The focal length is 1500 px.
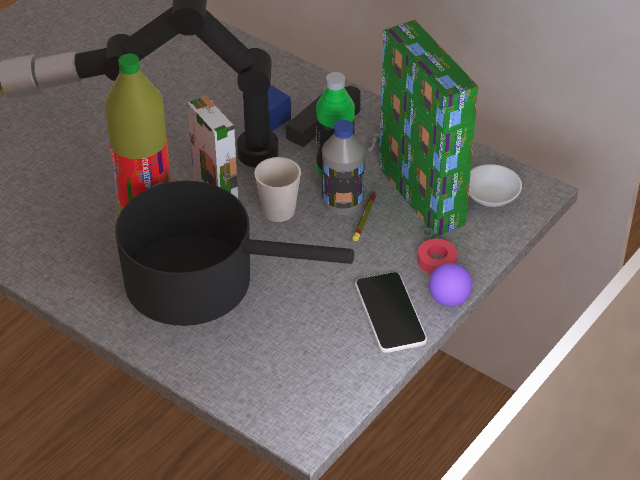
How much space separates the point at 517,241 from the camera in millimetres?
2373

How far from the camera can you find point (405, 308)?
7.417 feet

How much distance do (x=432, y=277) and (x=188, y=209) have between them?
1.313ft

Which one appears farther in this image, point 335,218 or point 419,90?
point 335,218

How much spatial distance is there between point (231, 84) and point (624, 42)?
2.246ft

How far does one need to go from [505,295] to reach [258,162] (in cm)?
81.1

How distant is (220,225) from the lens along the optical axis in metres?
2.35

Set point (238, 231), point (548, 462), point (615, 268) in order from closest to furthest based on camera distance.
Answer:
point (548, 462) → point (238, 231) → point (615, 268)

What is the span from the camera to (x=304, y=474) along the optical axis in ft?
6.75

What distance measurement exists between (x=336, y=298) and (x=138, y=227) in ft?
1.07

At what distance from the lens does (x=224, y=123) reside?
231.1cm

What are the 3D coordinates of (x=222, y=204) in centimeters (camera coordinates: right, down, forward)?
(-15.1, -5.5, 231.3)

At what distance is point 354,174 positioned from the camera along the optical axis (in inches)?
92.92

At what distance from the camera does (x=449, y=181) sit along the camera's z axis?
7.567 feet

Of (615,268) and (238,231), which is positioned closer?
(238,231)

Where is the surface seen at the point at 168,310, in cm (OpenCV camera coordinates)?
(-22.5, 10.5, 222.6)

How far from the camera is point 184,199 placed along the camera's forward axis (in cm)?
232.9
